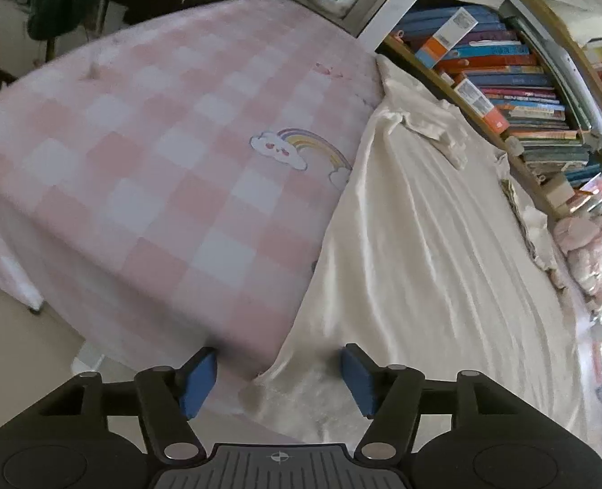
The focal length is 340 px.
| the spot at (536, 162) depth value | 649 millimeters |
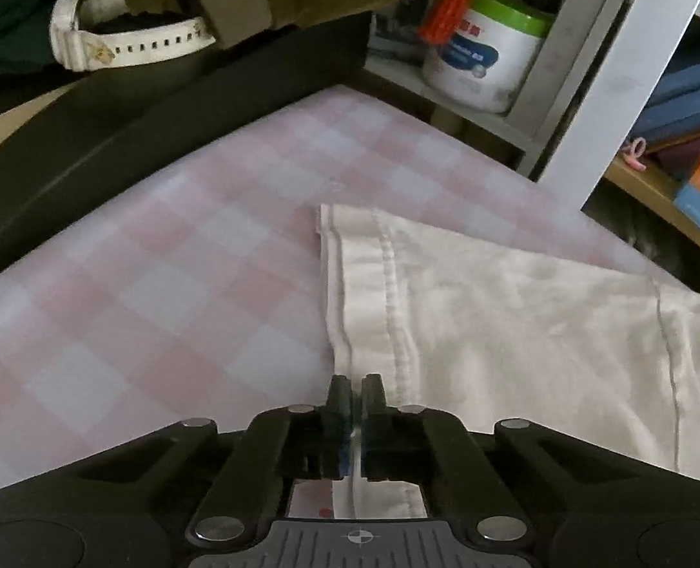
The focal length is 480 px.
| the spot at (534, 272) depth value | 244 millimeters |
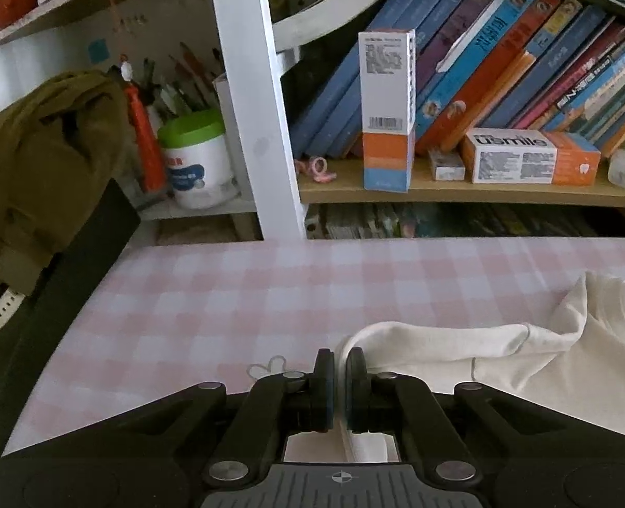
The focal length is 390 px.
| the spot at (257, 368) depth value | 257 millimeters |
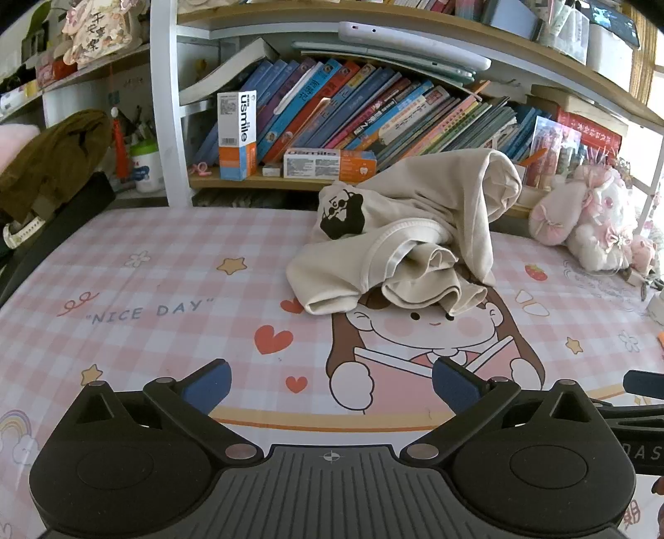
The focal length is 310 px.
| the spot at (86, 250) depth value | 360 millimeters |
